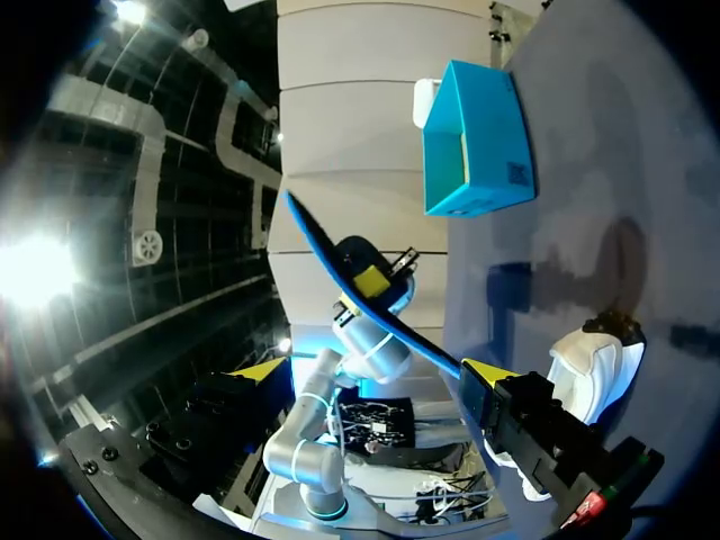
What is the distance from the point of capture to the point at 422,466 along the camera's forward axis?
238.2 centimetres

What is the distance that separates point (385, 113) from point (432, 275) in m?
1.36

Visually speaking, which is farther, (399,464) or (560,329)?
(399,464)

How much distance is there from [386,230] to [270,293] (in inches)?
190.20

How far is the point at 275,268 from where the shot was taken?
178.0 centimetres

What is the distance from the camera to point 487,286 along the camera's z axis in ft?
1.87

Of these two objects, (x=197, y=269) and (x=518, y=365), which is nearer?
(x=518, y=365)

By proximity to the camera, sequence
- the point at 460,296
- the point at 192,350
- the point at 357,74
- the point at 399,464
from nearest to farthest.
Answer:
the point at 460,296 → the point at 357,74 → the point at 399,464 → the point at 192,350

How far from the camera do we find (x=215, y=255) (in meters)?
3.85

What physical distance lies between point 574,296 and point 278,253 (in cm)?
177.6

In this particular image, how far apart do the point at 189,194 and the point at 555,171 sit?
179.68 inches

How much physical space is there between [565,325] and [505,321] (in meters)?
0.20

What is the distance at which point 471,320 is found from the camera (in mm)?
674

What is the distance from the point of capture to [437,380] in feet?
6.70

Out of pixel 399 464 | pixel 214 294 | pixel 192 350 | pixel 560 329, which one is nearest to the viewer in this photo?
pixel 560 329

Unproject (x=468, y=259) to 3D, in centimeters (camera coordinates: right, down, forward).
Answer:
(29.2, -5.5, 70.8)

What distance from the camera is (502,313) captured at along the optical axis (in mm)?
488

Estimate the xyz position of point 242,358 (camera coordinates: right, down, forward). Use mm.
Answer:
(-3019, 1848, 4530)

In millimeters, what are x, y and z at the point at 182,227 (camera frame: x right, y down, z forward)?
(-3289, -833, 2985)

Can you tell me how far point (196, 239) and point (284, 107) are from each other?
10.273 feet

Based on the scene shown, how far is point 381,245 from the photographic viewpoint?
1.69 meters

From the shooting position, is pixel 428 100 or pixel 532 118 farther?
pixel 428 100

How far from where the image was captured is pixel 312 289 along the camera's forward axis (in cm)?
189.4
